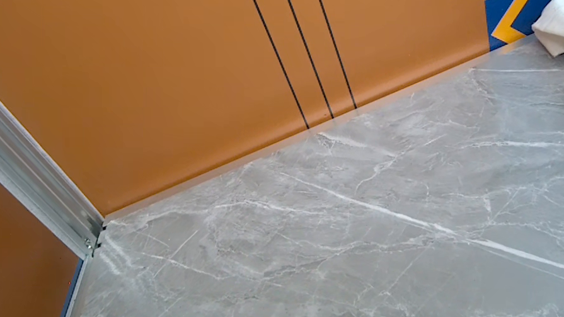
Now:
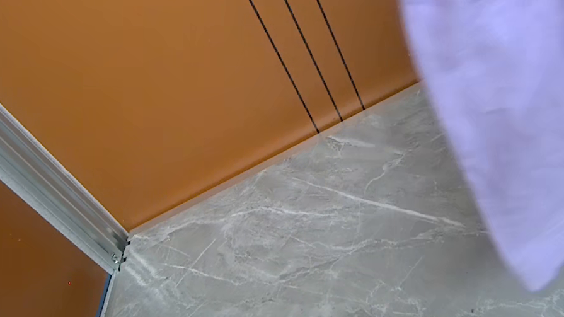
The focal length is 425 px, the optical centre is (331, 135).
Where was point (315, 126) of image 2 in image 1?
[305, 121]
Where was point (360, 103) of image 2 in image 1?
[353, 102]
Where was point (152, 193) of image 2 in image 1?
[132, 178]
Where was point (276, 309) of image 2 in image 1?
[259, 307]
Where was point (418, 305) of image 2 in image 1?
[406, 312]
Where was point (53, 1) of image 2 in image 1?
out of view
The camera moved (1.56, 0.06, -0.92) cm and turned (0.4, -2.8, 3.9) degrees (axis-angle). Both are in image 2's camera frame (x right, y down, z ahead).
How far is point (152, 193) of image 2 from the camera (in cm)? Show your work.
Same point in image 1: (132, 178)
Lens distortion: small
Corrected for the turn = (132, 178) rotated by (-0.4, 2.8, -3.9) degrees = (160, 193)
Shift in x = 160 - 152 = 8 px, too small to triangulate
Estimated depth ≈ 61.2 cm
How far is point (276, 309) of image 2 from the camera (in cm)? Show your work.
Same point in image 1: (259, 307)
Lens distortion: small, but non-square pixels can throw off triangulation
Estimated depth ≈ 40.1 cm
